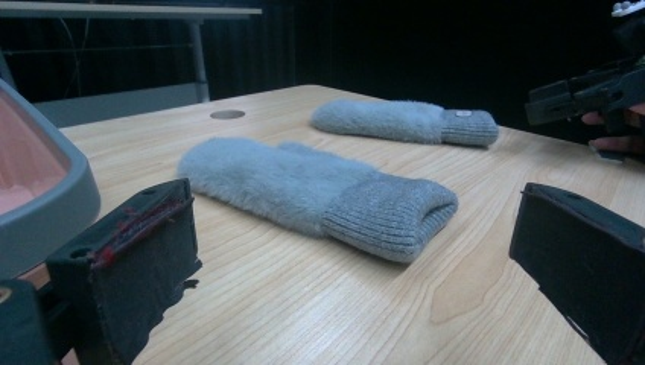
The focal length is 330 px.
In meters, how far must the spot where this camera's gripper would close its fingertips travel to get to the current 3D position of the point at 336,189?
0.12

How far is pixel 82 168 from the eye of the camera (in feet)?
0.34

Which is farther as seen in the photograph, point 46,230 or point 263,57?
point 263,57

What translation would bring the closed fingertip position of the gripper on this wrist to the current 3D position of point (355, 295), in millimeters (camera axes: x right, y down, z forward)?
(7, 54, 63)

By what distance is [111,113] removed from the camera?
1.41m

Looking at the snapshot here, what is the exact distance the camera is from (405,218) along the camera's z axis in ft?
0.64

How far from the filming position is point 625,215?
252 millimetres

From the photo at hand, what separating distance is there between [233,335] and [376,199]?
11.4 centimetres

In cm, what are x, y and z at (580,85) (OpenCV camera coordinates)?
(28.5, -10.6, 35.9)

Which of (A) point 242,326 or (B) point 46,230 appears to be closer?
(B) point 46,230

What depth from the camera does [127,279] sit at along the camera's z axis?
6.1 cm

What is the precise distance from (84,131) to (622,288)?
1.632 feet

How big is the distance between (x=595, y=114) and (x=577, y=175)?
0.292ft

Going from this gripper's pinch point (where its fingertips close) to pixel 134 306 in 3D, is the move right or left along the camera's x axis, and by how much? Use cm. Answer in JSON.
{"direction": "left", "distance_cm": 4.7}

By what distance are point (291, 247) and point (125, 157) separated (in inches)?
9.05

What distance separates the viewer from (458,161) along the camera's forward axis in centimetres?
34.1

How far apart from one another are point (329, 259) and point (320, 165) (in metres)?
0.09

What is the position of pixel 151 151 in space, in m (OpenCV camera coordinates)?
(-0.181, -0.033, 0.351)

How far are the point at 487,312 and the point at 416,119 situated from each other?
10.21 inches

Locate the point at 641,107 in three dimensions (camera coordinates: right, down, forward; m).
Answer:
(0.296, -0.069, 0.303)

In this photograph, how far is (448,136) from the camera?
376 millimetres

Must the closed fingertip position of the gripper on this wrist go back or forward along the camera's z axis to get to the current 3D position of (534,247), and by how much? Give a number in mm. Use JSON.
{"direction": "back", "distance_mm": 32}

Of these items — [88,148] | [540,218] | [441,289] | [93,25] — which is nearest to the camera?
[540,218]

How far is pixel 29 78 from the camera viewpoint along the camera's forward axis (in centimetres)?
123.5

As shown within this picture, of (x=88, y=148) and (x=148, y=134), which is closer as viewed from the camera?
(x=88, y=148)

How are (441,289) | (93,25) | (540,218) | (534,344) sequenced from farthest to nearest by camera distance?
(93,25) → (441,289) → (534,344) → (540,218)

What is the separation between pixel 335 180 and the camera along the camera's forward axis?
245 millimetres
